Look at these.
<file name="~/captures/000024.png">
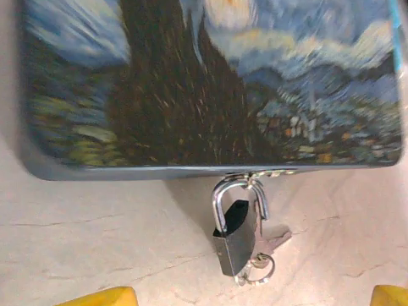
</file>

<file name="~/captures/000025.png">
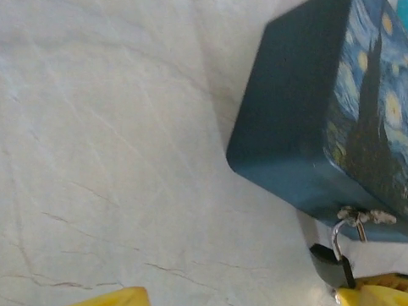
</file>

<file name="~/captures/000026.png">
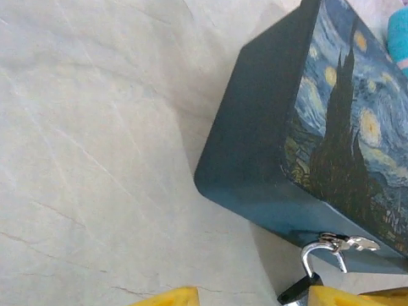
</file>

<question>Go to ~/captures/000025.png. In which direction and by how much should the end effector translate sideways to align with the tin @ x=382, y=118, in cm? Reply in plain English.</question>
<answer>Lining my fingers up with the tin @ x=382, y=118 takes a sideways move of 7.6 centimeters to the right.</answer>
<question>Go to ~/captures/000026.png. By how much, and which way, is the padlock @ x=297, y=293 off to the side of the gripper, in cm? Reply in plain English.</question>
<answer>Relative to the jaws, the side-to-side position of the padlock @ x=297, y=293 is 3.0 centimeters to the right.</answer>
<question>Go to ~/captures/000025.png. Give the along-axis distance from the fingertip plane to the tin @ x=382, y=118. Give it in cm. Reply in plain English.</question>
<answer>Along where the gripper points, the separation between its tips and the tin @ x=382, y=118 is 11.9 centimeters.</answer>
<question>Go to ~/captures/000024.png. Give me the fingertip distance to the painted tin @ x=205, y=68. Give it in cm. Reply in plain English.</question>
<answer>The straight-line distance between the gripper tips and the painted tin @ x=205, y=68 is 7.4 centimeters.</answer>
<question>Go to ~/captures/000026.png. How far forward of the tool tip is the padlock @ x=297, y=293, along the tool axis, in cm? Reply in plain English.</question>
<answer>The padlock @ x=297, y=293 lies ahead of the gripper tips, along the gripper axis, by 9.5 centimeters.</answer>
